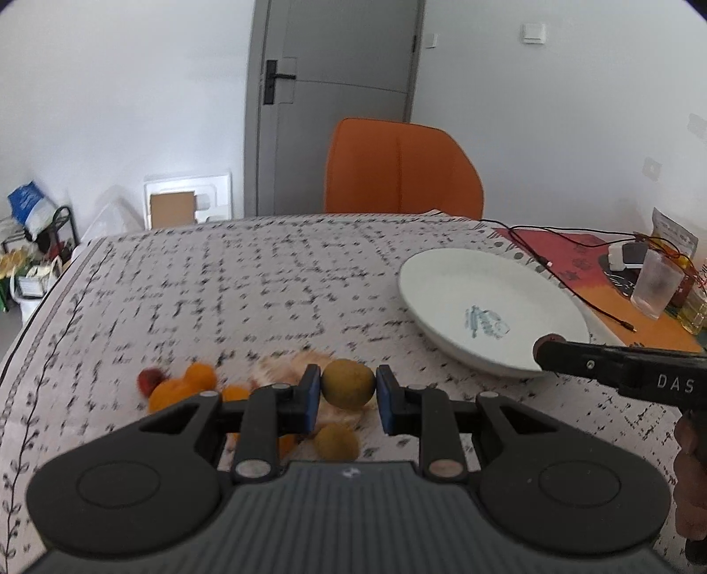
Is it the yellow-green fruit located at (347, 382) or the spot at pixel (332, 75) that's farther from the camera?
The spot at pixel (332, 75)
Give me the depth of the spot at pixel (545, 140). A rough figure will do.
About 87 centimetres
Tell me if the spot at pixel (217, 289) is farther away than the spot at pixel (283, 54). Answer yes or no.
No
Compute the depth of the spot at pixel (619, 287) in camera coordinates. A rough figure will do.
About 47 centimetres
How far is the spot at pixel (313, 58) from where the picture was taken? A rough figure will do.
About 130 centimetres
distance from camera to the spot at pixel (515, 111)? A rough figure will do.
About 96 centimetres
